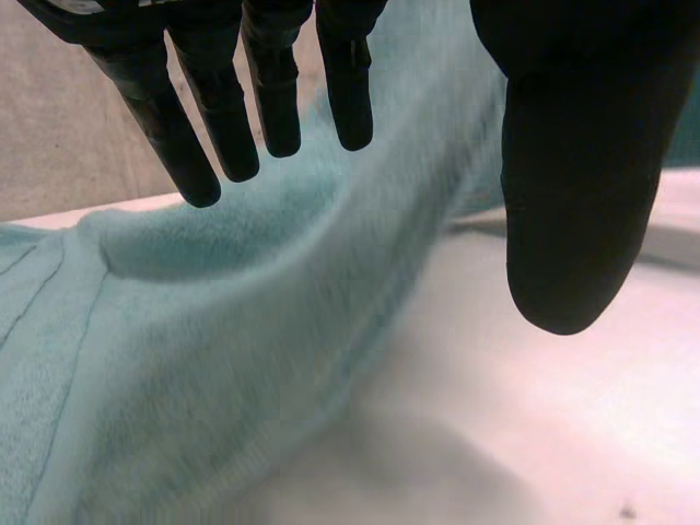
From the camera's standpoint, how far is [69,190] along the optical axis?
58.4cm

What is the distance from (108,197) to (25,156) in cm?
10.5

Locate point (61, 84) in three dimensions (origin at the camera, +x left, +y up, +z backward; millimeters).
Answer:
(374, 235, -550)

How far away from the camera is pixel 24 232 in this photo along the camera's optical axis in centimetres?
51.7

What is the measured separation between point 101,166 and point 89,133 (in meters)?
0.045

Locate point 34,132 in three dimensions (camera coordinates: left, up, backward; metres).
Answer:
(0.407, 0.172, -0.547)

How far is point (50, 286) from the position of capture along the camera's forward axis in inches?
15.33

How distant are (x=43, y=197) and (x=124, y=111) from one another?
0.159 metres

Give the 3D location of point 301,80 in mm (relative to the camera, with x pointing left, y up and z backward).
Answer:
(85, 317, -729)

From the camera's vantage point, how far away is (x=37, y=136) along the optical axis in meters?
0.549

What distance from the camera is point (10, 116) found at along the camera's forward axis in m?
0.530

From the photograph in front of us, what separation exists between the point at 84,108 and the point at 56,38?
0.276 ft

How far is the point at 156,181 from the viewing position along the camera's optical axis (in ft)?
2.109

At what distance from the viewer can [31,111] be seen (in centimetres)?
54.0

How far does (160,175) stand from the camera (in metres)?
0.644

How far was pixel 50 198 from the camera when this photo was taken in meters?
0.574
